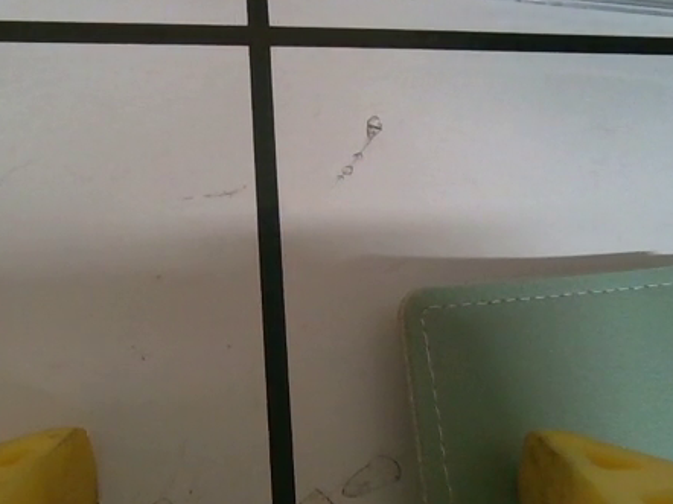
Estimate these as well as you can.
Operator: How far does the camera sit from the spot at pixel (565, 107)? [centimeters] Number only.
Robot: 12.1
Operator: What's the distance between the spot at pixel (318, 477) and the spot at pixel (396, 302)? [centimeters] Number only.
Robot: 3.3
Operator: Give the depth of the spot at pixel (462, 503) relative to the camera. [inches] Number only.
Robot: 3.9
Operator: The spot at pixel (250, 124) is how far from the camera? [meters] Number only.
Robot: 0.106
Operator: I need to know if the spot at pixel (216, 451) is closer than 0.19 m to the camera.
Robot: yep
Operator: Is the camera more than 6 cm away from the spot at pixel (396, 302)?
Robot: yep
